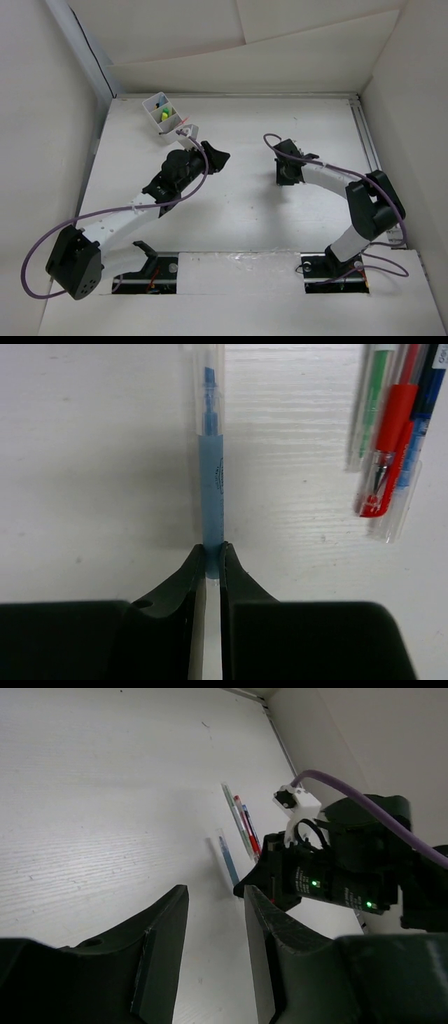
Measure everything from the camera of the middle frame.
Query: Quick check: how far is pixel 3,504 from the blue pen at 212,484? (in inches) Answer in a sentence.
Result: Measured in 3D, the distance from pixel 3,504 to the blue pen at 212,484 is 4.7 in.
Query: Order the blue pen at 212,484 and pixel 418,634 by distance to the camera: which is closest? Answer in a sentence.
Result: In the comparison between the blue pen at 212,484 and pixel 418,634, the closer to the camera is the blue pen at 212,484.
Query: Does the camera see pixel 3,504 from a shorter distance than pixel 277,386?
Result: no
Query: Looking at this photo, what's the depth of pixel 55,584? (in inches) Answer in a sentence.
Result: The distance between the lens and pixel 55,584 is 6.9 in.
Query: Camera-to-pixel 216,406 range? (in inches) Answer in a sentence.
Result: The camera is separated from pixel 216,406 by 5.2 in.
Query: What's the z-distance of pixel 128,463 from the camera? (in inches) Answer in a sentence.
Result: In this image, the depth of pixel 128,463 is roughly 5.7 in.
